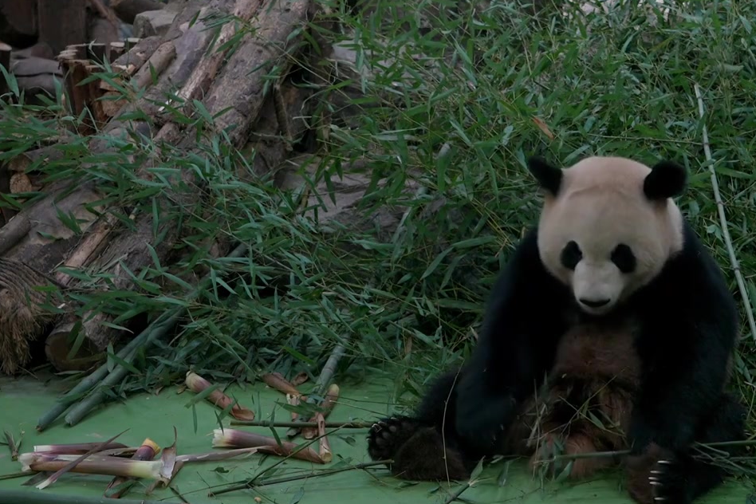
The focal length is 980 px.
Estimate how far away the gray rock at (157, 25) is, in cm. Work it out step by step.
Edge pixels: (133, 25), (175, 16)
Physical span: about 36.2 cm
Span in pixels = sqrt((175 - 133)^2 + (25 - 16)^2) = 43 px
Distance from the camera = focal length * physical span / span in pixels = 980 * 36.2 / 43 = 825.0 cm
